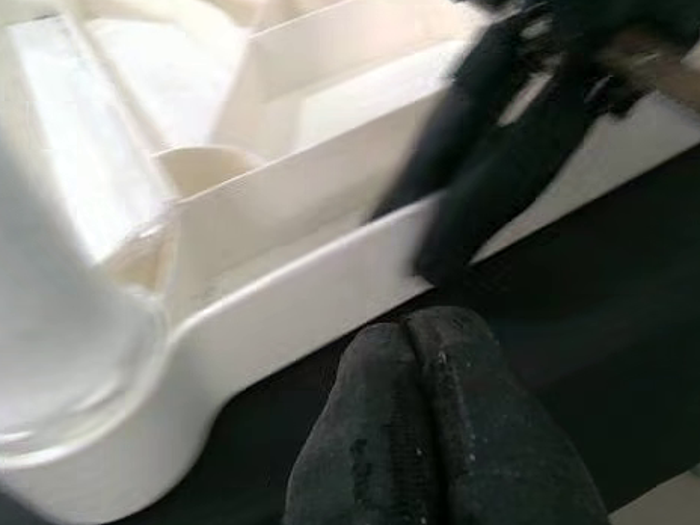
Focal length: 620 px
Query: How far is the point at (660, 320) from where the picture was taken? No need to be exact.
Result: 19 centimetres
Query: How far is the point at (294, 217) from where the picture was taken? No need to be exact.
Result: 22 centimetres
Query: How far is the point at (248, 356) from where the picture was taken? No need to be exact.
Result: 18 centimetres
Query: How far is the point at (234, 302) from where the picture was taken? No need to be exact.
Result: 17 centimetres
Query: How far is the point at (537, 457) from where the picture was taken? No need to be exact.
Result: 6 centimetres
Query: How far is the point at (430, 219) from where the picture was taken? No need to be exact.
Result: 18 centimetres
